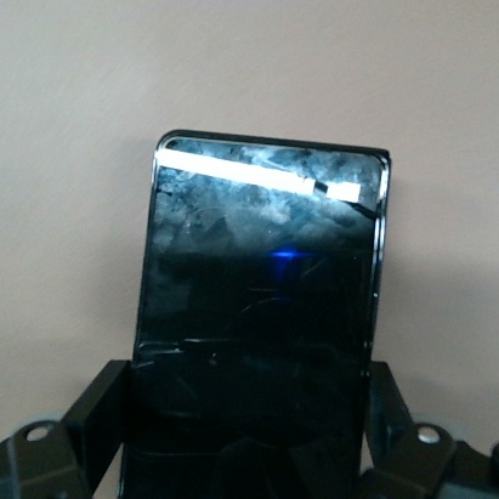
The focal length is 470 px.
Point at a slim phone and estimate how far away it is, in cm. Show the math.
Pixel: (259, 298)
Opposite edges: (139, 311), (372, 336)
Apparent size = √((372 - 139)² + (336 - 311)²) = 234 px
True size ≈ 7.4 cm
Depth = focal length · true size / apparent size = 470 · 7.4 / 234 = 14.9 cm
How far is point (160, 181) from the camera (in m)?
0.150
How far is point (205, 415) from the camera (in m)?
0.146
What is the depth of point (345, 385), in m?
0.145
